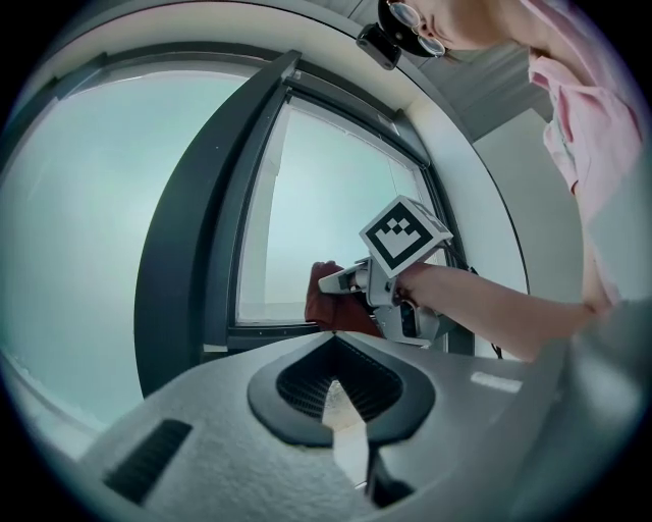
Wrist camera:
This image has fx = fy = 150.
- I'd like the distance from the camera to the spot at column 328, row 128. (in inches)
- ~23.3 inches.
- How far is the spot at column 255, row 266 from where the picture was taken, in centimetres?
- ~29.6 centimetres.
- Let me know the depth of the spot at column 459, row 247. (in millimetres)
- ~603 millimetres.
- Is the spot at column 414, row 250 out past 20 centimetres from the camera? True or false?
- False.
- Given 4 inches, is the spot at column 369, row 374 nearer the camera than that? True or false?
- True.
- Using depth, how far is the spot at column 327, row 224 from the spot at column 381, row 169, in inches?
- ~20.3 inches.
